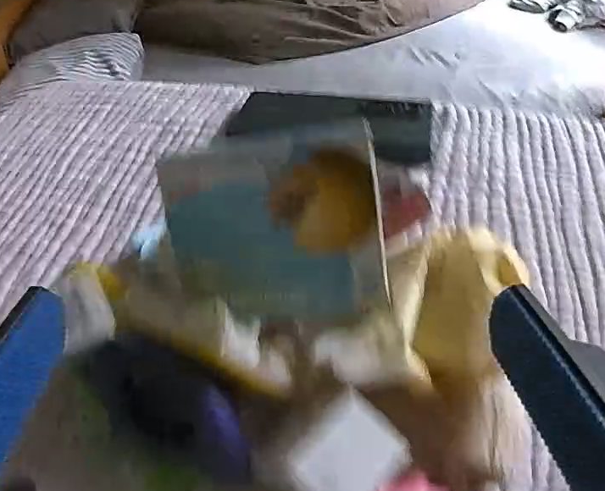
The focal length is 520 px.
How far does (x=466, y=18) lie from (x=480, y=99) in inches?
19.74

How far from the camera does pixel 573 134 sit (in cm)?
39.2

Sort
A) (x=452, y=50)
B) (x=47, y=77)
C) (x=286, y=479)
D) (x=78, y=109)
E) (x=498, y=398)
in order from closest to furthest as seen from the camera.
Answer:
(x=286, y=479) → (x=498, y=398) → (x=78, y=109) → (x=47, y=77) → (x=452, y=50)

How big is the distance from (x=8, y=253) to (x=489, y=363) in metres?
0.320

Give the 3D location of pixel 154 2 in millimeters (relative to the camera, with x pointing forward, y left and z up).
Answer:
(1636, 517, 834)

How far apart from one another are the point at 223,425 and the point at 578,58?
4.913 ft

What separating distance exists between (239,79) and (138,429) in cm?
124.3

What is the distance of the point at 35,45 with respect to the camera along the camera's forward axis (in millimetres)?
1425

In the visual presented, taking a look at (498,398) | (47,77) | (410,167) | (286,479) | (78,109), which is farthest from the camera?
(47,77)

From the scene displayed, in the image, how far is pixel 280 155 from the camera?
0.210 meters

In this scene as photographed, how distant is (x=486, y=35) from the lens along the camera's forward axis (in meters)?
1.431

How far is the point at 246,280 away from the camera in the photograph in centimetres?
22.6

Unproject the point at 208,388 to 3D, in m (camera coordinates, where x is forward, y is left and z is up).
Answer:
(0.201, 0.036, -0.058)

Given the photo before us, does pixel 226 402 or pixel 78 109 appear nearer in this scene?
pixel 226 402

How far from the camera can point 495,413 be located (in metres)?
0.220

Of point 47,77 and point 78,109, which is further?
point 47,77

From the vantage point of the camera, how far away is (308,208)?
8.46 inches

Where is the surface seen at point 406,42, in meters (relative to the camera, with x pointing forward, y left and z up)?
(1.428, -0.307, 0.581)

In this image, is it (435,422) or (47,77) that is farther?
(47,77)

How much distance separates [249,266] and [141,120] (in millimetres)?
285

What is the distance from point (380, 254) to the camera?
219 mm

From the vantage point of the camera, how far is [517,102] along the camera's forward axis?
1.181 m

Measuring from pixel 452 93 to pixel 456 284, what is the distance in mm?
1106
